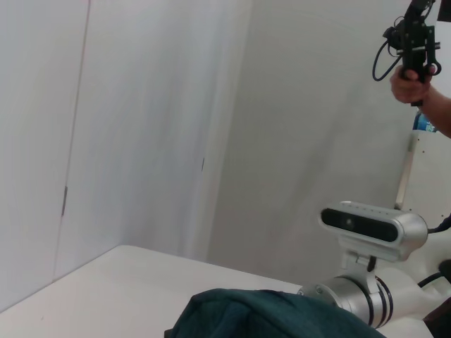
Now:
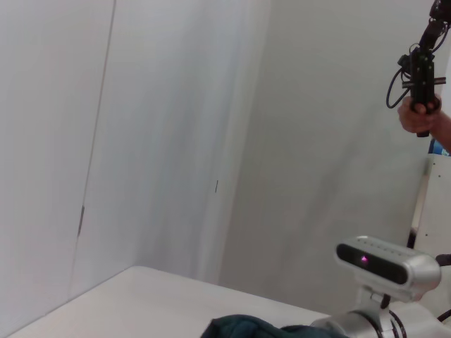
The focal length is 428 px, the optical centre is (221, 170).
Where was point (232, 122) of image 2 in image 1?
[218, 98]
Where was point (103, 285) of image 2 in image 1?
[88, 264]
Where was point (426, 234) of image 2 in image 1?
[410, 209]
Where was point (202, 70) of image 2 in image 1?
[186, 46]
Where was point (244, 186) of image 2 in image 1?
[231, 164]
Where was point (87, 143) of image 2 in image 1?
[68, 122]
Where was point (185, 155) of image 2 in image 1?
[170, 133]
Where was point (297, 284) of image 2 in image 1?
[283, 259]
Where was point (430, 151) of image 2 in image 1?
[414, 127]
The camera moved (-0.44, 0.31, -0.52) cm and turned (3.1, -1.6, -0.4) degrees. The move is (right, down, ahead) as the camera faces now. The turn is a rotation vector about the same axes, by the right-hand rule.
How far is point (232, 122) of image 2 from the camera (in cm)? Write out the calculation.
In image 1: (218, 98)
Lens distortion: small
Without the rotation = (218, 98) rotated by (-3.1, 1.6, 0.4) degrees = (230, 122)
Disparity in x = 230 - 232 = -2 px, too small to triangulate
Estimated depth ≈ 131.9 cm
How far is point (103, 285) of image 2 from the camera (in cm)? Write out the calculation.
In image 1: (88, 264)
Lens distortion: small
Without the rotation = (88, 264) rotated by (-3.1, 1.6, 0.4) degrees = (99, 287)
Disparity in x = 99 - 103 = -4 px, too small to triangulate
Estimated depth ≈ 71.2 cm
